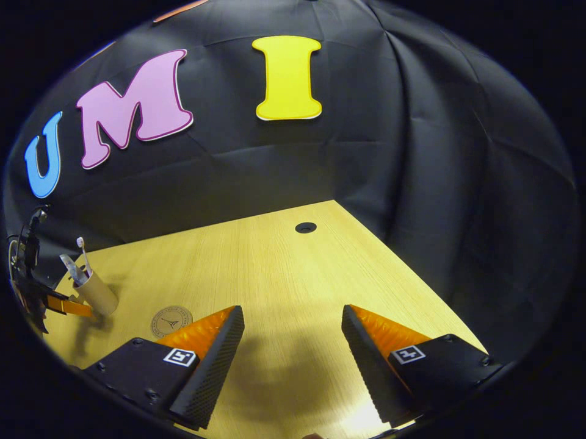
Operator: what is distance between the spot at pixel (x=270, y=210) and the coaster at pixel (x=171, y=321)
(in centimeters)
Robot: approximately 43.9cm
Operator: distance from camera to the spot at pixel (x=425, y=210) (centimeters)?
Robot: approximately 49.4cm
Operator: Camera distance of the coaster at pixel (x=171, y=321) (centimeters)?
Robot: approximately 25.2cm
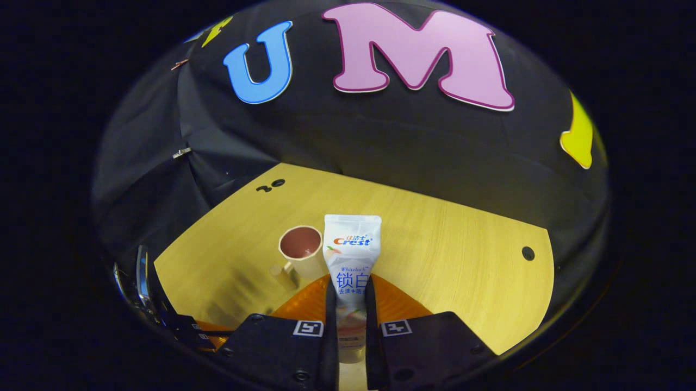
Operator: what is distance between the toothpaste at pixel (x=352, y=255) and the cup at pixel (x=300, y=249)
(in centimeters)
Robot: approximately 21.0cm
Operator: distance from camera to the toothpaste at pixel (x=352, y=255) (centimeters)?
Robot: approximately 12.9cm
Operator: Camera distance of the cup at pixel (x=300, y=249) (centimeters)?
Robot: approximately 30.9cm
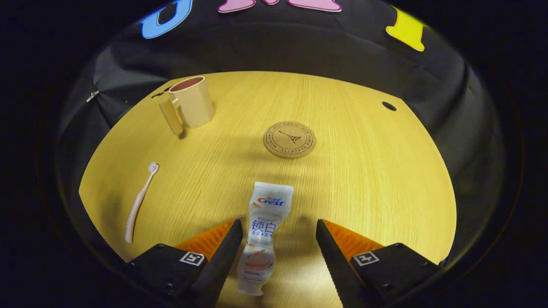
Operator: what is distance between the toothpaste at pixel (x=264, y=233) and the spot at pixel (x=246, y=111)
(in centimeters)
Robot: approximately 28.6cm
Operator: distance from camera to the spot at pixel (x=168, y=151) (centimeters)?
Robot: approximately 23.9cm
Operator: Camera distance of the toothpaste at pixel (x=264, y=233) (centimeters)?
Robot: approximately 13.1cm
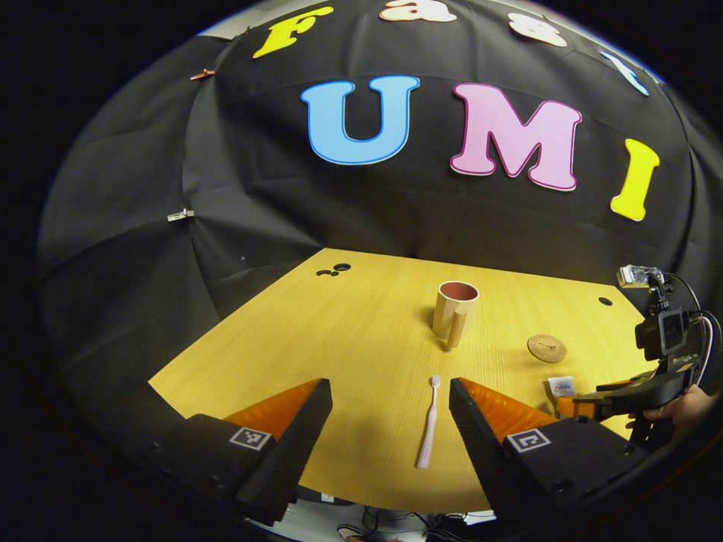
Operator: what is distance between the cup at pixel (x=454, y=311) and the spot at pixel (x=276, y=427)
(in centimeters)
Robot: approximately 37.5cm
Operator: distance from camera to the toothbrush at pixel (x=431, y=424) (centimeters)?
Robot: approximately 25.0cm
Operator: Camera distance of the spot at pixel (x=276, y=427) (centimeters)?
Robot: approximately 8.8cm
